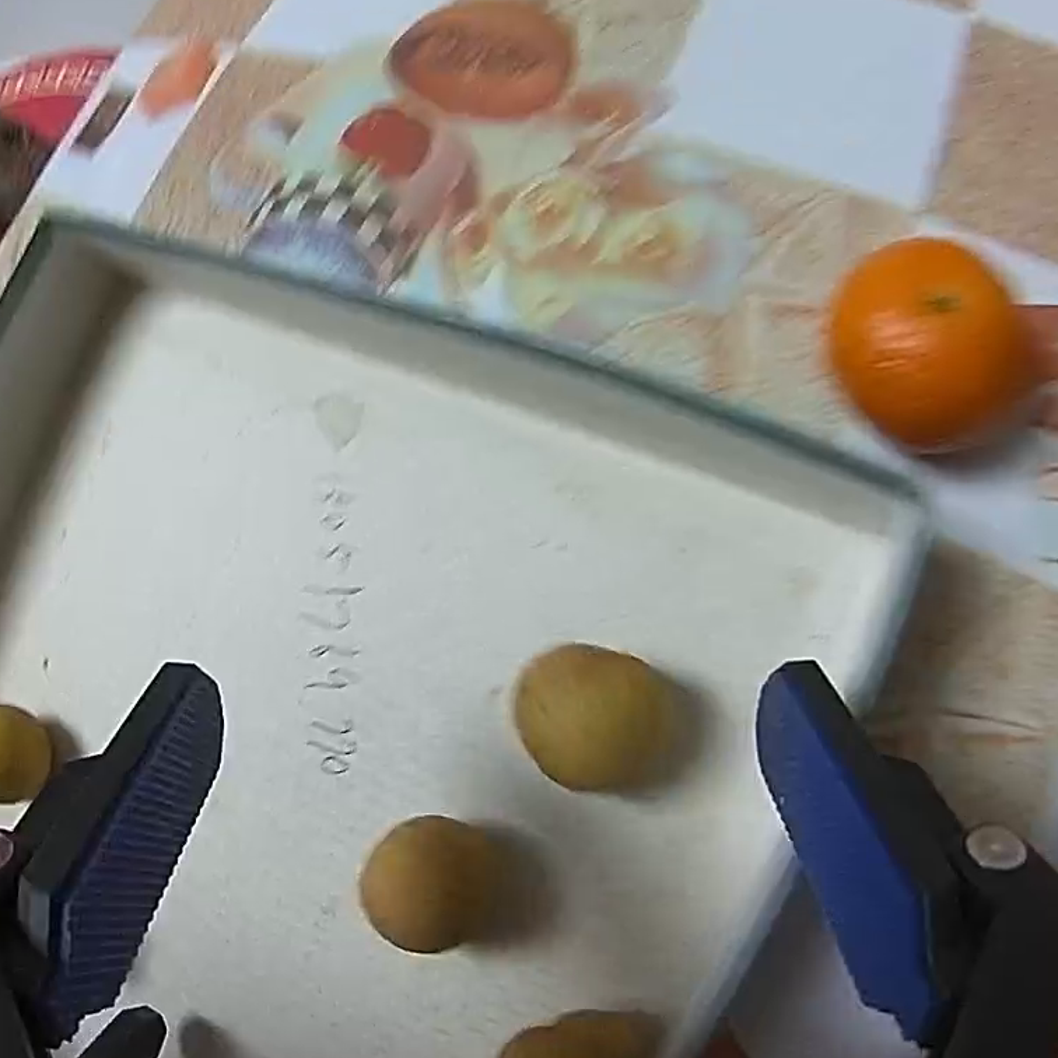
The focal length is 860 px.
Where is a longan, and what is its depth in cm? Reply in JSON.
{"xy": [594, 717], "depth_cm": 13.3}
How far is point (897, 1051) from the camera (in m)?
0.119
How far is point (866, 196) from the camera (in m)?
0.166
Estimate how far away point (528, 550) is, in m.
0.165
